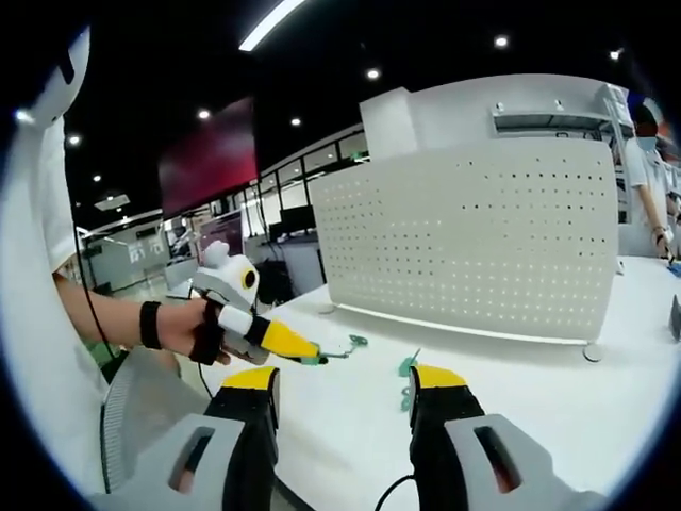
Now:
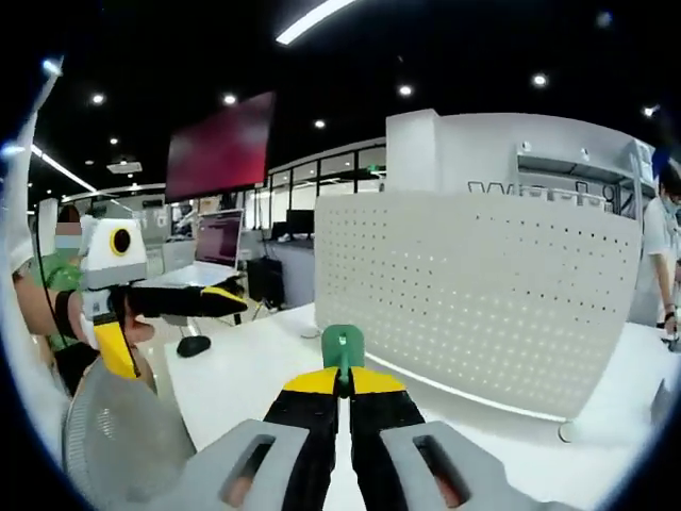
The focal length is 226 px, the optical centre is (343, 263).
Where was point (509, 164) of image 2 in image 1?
[486, 127]
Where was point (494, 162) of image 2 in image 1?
[471, 127]
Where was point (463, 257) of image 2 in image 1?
[455, 214]
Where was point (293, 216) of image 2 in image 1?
[287, 215]
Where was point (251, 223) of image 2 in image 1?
[247, 231]
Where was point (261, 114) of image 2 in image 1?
[242, 118]
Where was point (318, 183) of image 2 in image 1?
[305, 180]
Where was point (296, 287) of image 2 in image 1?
[303, 281]
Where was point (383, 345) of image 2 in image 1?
[399, 309]
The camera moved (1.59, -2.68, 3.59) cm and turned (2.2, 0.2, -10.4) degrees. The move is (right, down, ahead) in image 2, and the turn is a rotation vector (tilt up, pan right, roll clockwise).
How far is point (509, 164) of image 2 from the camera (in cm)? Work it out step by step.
In image 1: (486, 127)
Lens distortion: too large to triangulate
Depth by eye ≈ 189.6 cm
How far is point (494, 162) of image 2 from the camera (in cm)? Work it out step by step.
In image 1: (471, 127)
Lens distortion: too large to triangulate
Depth by eye ≈ 201.9 cm
